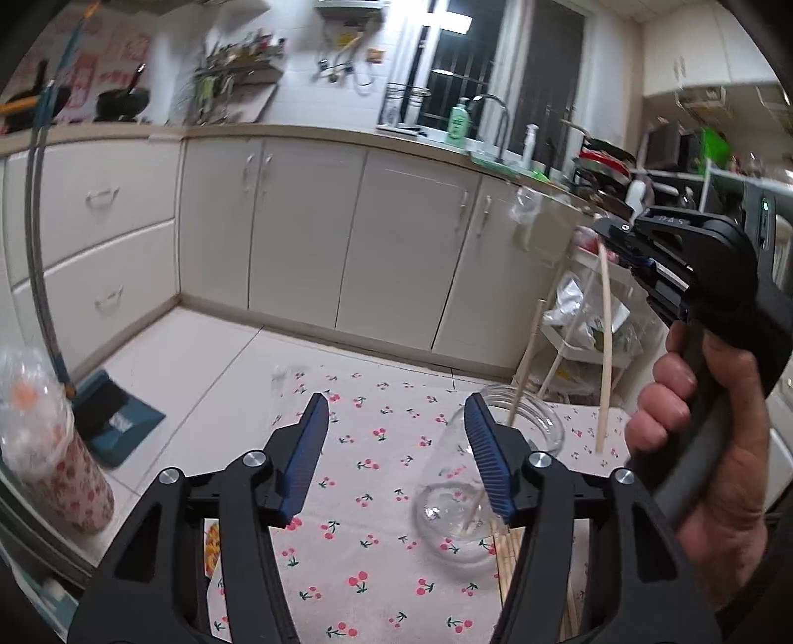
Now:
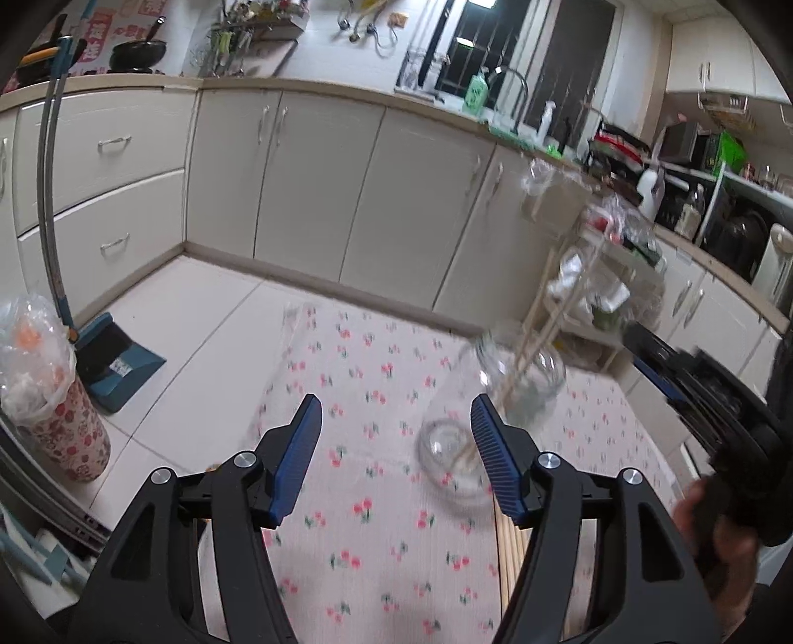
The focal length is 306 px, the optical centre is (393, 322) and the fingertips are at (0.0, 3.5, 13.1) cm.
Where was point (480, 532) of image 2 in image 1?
[484, 594]
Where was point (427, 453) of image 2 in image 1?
[424, 519]
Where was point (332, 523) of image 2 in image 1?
[328, 595]
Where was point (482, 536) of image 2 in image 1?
[485, 599]
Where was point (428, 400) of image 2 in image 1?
[423, 462]
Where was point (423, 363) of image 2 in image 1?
[417, 423]
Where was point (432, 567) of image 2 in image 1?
[433, 632]
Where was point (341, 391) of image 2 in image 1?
[331, 460]
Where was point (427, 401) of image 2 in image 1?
[423, 463]
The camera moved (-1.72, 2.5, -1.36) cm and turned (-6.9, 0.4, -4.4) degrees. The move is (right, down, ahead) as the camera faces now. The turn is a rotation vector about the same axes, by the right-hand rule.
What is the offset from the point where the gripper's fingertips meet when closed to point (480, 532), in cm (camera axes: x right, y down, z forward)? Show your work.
In image 1: (484, 594)
Lens distortion: too large to triangulate
Estimated depth ≈ 19.8 cm
Right of the camera ≈ 7.1 cm
Down from the camera ≈ 17.1 cm
Offset = (right, down, depth) − fingertips = (7.1, 17.1, 19.8) − (0.0, 3.5, 13.1) = (7.1, 13.6, 6.7) cm
Between the fingers? no
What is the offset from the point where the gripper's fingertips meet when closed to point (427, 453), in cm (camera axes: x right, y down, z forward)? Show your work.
In image 1: (424, 519)
Lens distortion: noticeable, but triangulation still works here
Corrected for the turn = (424, 519) rotated by (6.9, -0.4, 4.4) degrees = (407, 472)
Parallax in x = 407 − 427 = -20 px
Pixels from centre = 407 − 393 = 14 px
Depth = (focal length × move right − pixels from centre × move ahead) ÷ parallax = (306 × (-1.72) − 14 × (-1.36)) ÷ (-20) = (-526.32 − (-19.04)) ÷ (-20) = -507.28 ÷ (-20) = 25.4 cm
Right of the camera ≈ 3.0 cm
Down from the camera ≈ 11.7 cm
Offset = (right, down, depth) − fingertips = (3.0, 11.7, 25.4) − (0.0, 3.5, 13.1) = (3.0, 8.2, 12.3) cm
Between the fingers? no
